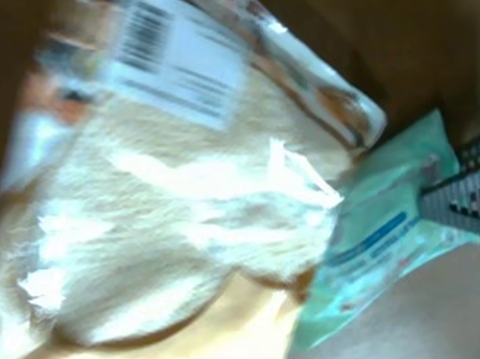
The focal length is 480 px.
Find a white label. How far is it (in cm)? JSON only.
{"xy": [181, 56], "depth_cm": 16.9}
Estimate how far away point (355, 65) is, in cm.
23.9
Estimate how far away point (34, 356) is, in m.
0.176
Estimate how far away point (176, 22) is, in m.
0.167
